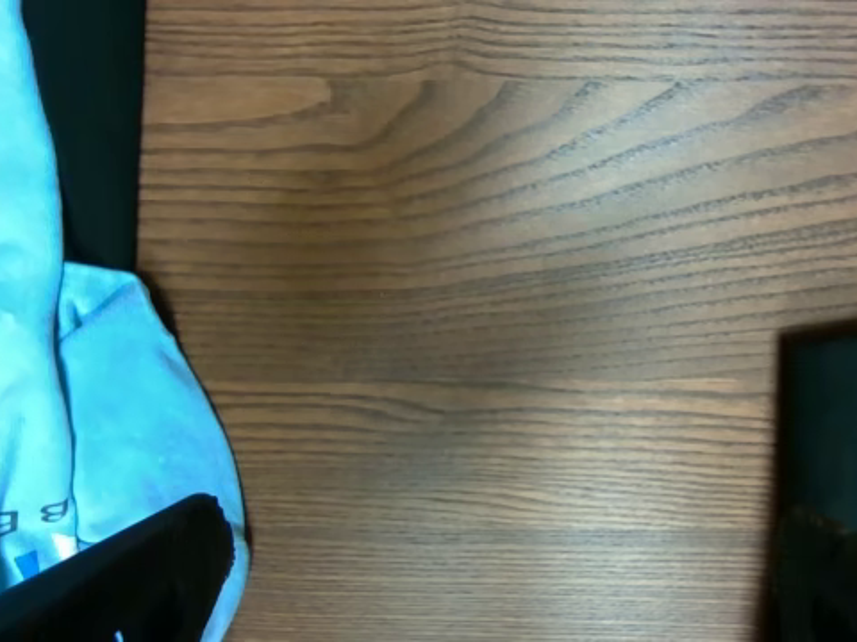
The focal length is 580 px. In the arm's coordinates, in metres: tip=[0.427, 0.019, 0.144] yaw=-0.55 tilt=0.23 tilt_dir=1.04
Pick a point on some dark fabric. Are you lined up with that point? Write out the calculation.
Dark fabric: at (86, 34)
Going straight down, the gripper lands at: (503, 323)
Gap right in the image ≈ -0.147 m
Gap up in the image ≈ 0.107 m
Image right, in the arm's axes = (cos(yaw), sin(yaw)) = (cos(-0.55), sin(-0.55)) = (0.853, -0.523)
Image up, in the arm's axes = (-sin(yaw), cos(yaw)) = (0.523, 0.853)
Move = gap right × image right + gap up × image up = -0.147 × (0.853, -0.523) + 0.107 × (0.523, 0.853) = (-0.069, 0.168) m
Target = tip + move = (0.427, 0.019) + (-0.069, 0.168) = (0.358, 0.187) m
Length of the move = √((-0.069)² + 0.168²) = 0.182 m
Lined up (within 0.02 m)? 0.182 ≥ 0.02, so no
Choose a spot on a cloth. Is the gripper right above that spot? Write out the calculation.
Cloth: at (79, 437)
Going straight down, the gripper lands at: (503, 323)
Gap right in the image ≈ -0.174 m
Gap up in the image ≈ -0.046 m
Image right, in the arm's axes = (cos(yaw), sin(yaw)) = (cos(-0.55), sin(-0.55)) = (0.853, -0.523)
Image up, in the arm's axes = (-sin(yaw), cos(yaw)) = (0.523, 0.853)
Move = gap right × image right + gap up × image up = -0.174 × (0.853, -0.523) + (-0.046) × (0.523, 0.853) = (-0.172, 0.052) m
Target = tip + move = (0.427, 0.019) + (-0.172, 0.052) = (0.255, 0.071) m
Length of the move = √((-0.172)² + 0.052²) = 0.180 m
Lined up (within 0.02 m)? 0.180 ≥ 0.02, so no
